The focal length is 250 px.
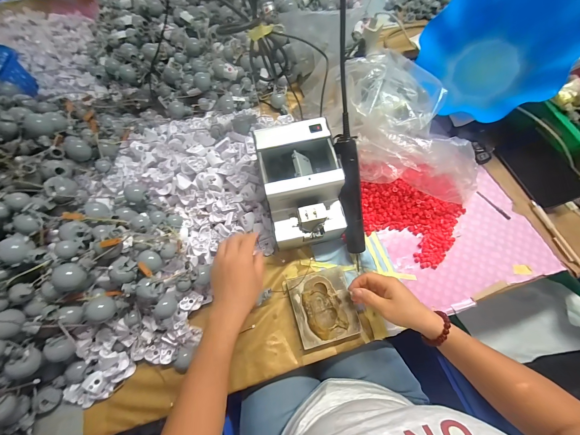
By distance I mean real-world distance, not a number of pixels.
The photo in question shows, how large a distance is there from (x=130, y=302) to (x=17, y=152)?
307mm

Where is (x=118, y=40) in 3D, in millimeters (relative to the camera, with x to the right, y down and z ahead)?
(-427, -441, 622)

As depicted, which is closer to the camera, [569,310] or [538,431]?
[538,431]

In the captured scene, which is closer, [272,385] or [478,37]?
[272,385]

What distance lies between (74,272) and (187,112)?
412mm

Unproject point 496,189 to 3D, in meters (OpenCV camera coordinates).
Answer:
(0.449, -0.060, 0.542)

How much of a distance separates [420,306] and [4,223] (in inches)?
24.32

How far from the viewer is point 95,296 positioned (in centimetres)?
37.9

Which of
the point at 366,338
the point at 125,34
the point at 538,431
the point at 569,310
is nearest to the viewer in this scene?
the point at 538,431

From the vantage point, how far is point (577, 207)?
510 mm

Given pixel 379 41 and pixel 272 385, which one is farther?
pixel 379 41

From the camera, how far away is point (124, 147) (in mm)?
504

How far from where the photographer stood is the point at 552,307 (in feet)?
2.470

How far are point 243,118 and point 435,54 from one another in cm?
44.4

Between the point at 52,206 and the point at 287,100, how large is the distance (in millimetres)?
523

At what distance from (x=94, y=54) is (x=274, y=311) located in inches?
31.06

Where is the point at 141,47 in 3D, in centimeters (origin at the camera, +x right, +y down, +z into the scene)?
(-37.7, -43.1, 63.2)

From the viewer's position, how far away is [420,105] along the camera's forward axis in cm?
48.9

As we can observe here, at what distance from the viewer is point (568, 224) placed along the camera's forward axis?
19.63 inches

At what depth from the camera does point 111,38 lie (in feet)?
2.025

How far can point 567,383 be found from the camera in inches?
27.58

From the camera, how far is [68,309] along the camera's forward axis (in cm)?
36.8

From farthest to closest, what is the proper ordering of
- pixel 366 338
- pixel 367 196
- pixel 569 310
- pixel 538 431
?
pixel 569 310 → pixel 367 196 → pixel 366 338 → pixel 538 431
